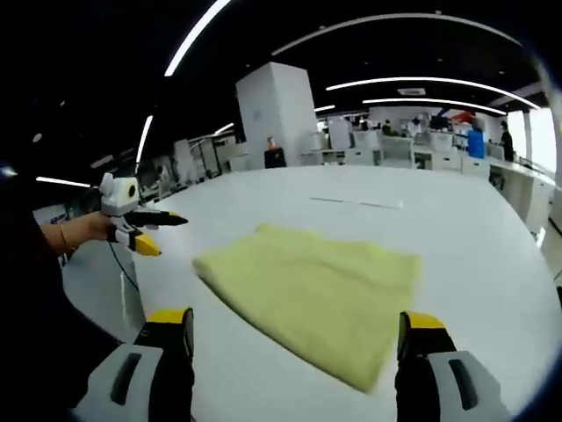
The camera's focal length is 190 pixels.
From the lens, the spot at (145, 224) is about 279 millimetres away.
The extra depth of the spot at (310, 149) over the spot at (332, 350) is 2556 millimetres.
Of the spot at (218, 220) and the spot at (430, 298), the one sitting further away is the spot at (218, 220).
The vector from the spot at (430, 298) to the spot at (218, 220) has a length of 595 millimetres.
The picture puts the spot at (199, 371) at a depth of 150 millimetres.
